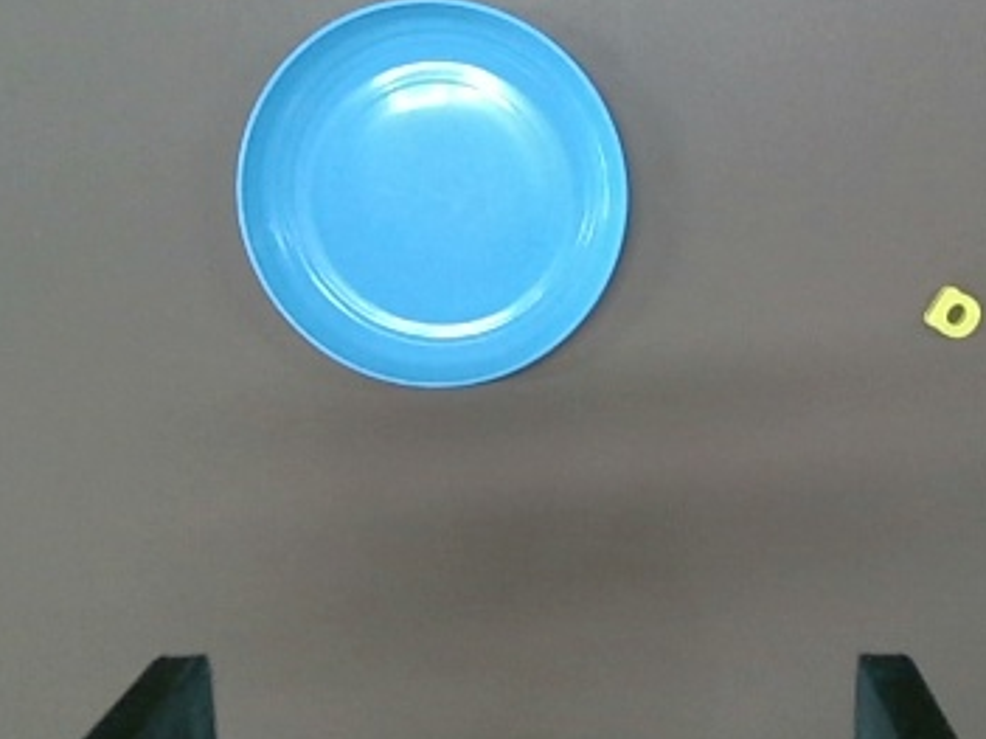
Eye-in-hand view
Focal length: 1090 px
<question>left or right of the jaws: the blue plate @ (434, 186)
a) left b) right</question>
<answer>a) left</answer>
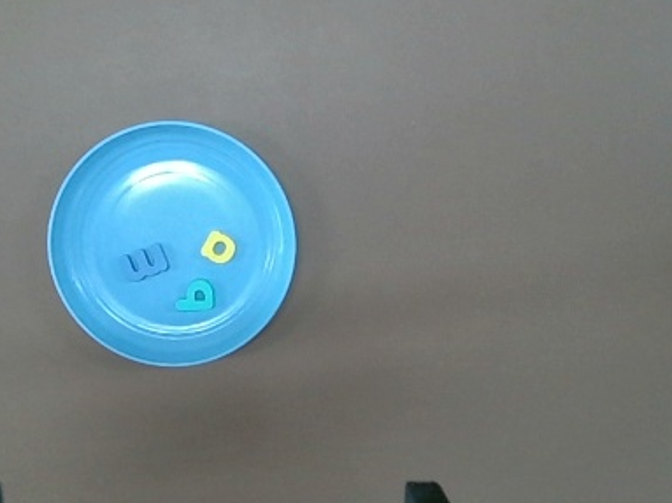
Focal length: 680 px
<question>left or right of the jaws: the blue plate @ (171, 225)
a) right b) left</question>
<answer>b) left</answer>
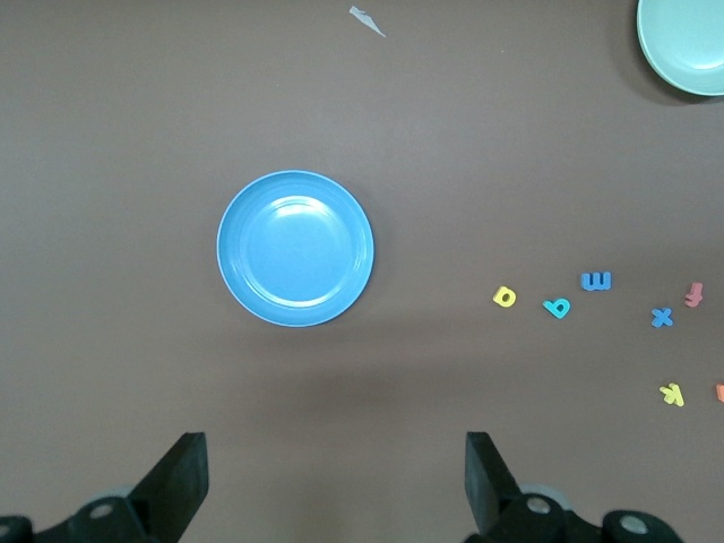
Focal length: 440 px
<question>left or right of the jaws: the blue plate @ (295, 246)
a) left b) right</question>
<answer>a) left</answer>
